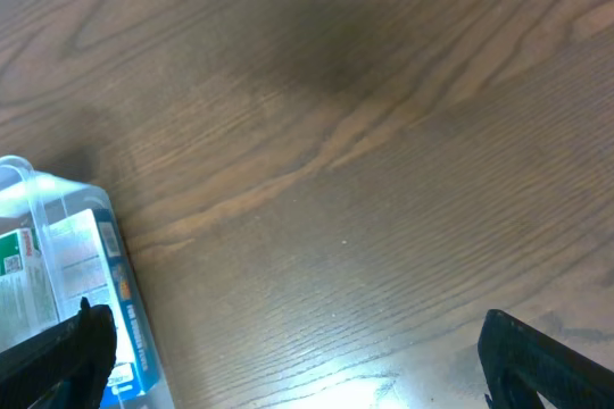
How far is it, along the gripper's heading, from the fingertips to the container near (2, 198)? Roughly 22.5 centimetres.
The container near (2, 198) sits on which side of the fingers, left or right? Left, no doubt.
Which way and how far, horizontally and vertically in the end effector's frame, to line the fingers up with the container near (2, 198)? It's 26.4 centimetres to the left and 6.0 centimetres down in the gripper's frame.
